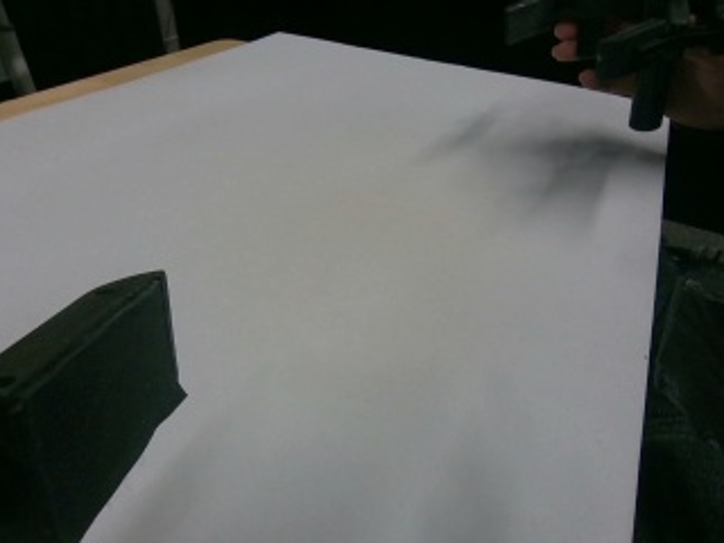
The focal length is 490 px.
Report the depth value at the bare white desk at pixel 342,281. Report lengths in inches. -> Approximately 10.5 inches.
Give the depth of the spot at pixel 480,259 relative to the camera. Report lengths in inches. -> Approximately 11.3 inches.
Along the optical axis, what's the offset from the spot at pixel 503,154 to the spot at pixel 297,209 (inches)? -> Approximately -3.0 inches.
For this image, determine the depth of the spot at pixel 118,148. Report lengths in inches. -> Approximately 14.9 inches.
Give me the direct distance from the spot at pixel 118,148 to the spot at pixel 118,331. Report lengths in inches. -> Approximately 14.3 inches.
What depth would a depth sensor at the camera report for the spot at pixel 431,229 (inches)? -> Approximately 12.2 inches.
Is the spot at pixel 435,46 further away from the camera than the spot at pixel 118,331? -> Yes.
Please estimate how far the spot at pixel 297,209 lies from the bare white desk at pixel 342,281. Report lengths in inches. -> Approximately 3.1 inches.
